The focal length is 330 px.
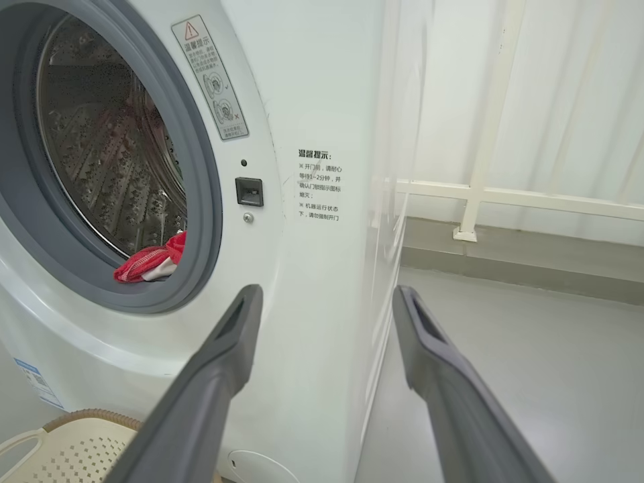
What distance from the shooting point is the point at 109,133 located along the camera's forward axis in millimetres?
567

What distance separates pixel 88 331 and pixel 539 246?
43.36 inches

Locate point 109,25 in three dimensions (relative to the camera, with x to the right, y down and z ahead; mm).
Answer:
(-154, -156, 225)

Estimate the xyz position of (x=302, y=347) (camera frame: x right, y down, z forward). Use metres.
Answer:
(-0.017, 0.092, 0.284)

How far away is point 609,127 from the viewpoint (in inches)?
32.71

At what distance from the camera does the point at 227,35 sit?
0.204 meters

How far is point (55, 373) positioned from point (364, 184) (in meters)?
0.569

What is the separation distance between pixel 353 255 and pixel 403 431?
0.454m

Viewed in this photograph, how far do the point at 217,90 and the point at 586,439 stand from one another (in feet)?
2.409

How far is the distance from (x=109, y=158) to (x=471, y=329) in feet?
2.738

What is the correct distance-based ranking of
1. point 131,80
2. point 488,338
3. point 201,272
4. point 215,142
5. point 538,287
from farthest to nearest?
point 538,287
point 488,338
point 131,80
point 201,272
point 215,142

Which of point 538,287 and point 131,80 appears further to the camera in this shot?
point 538,287

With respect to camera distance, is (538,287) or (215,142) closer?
(215,142)

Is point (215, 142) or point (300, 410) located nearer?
point (215, 142)

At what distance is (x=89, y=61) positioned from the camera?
453mm

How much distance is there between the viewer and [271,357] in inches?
11.88

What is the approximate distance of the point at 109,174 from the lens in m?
0.573

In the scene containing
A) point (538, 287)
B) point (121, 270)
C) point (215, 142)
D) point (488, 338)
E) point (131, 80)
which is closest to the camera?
point (215, 142)

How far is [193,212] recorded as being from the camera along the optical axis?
0.914ft

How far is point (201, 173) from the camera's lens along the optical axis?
0.261 meters

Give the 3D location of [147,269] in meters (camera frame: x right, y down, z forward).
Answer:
(-0.224, 0.036, 0.414)

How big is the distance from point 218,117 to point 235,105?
0.059ft

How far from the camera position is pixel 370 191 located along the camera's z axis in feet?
0.696
